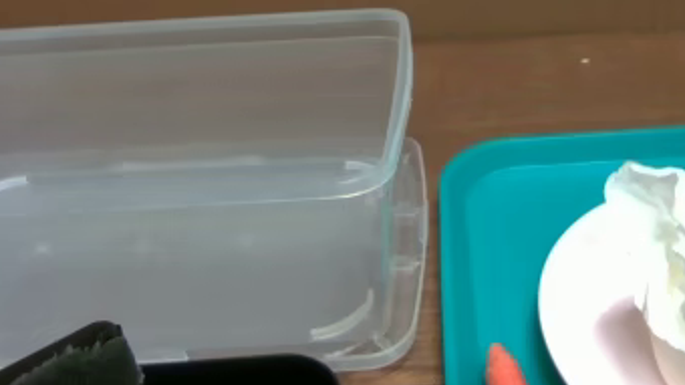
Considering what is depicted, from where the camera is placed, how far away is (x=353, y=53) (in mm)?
398

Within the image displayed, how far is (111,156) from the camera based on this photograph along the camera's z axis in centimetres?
46.8

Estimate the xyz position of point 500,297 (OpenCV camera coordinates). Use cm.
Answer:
(7.9, 5.2, 32.4)

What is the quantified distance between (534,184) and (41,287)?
10.40 inches

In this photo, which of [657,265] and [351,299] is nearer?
[657,265]

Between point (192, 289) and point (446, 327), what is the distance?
11.2 centimetres

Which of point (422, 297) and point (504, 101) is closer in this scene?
point (422, 297)

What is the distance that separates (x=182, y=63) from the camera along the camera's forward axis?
0.419 meters

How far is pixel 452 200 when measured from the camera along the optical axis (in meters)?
0.379

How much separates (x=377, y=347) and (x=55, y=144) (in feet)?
0.919

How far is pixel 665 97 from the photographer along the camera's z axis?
1.512 feet

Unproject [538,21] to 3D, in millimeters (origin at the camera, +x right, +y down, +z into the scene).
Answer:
(179, -156, 571)

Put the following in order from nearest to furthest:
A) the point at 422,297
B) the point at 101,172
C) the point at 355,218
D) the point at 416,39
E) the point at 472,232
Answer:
1. the point at 355,218
2. the point at 422,297
3. the point at 472,232
4. the point at 101,172
5. the point at 416,39

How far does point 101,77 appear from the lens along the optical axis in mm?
432

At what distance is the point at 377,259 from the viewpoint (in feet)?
0.966

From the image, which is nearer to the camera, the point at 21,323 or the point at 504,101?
the point at 21,323

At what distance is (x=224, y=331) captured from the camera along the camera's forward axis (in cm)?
31.9

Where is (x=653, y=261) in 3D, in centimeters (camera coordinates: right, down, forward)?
(11.8, 2.7, 23.7)

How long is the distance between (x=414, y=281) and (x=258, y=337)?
8.0cm

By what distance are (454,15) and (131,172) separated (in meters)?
0.304

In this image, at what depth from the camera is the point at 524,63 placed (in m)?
0.538

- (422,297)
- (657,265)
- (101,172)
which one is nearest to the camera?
(657,265)
